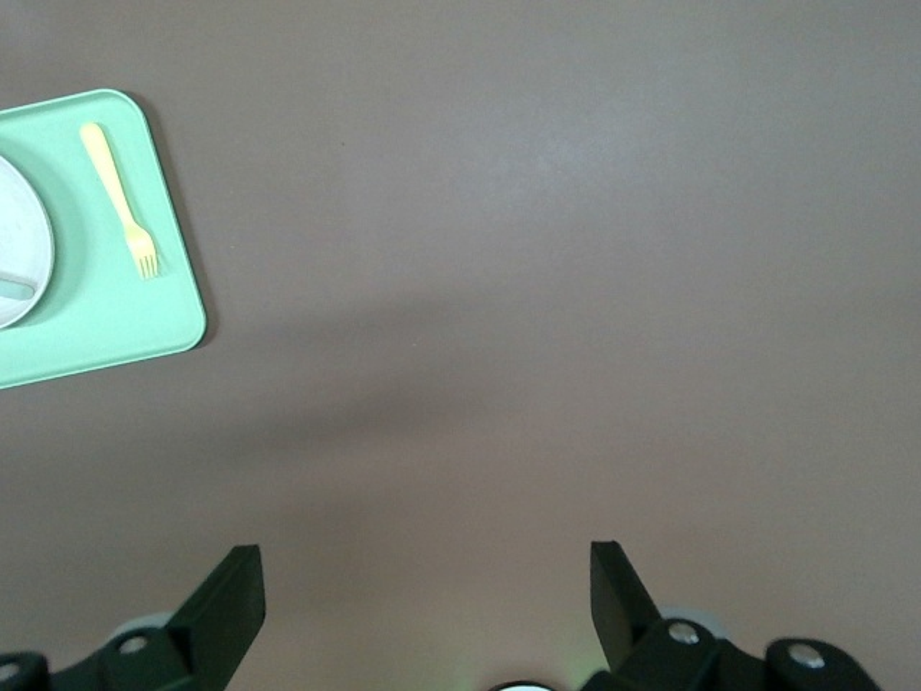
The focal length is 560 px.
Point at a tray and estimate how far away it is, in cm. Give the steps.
Location: (101, 317)
Edges: (51, 101), (105, 366)
Apparent size = √((105 - 51)² + (366 - 101)²) = 270 px
True size ≈ 26.8 cm
Depth = focal length · true size / apparent size = 560 · 26.8 / 270 = 55.6 cm
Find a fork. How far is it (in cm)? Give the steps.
Location: (138, 241)
Edges: (88, 122), (154, 277)
Apparent size = √((154 - 88)² + (277 - 122)²) = 168 px
True size ≈ 16.0 cm
Depth = focal length · true size / apparent size = 560 · 16.0 / 168 = 53.3 cm
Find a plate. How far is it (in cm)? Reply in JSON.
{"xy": [26, 244], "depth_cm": 56.5}
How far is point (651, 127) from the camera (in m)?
0.546
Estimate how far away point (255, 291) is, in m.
0.584
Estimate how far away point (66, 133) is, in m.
0.548
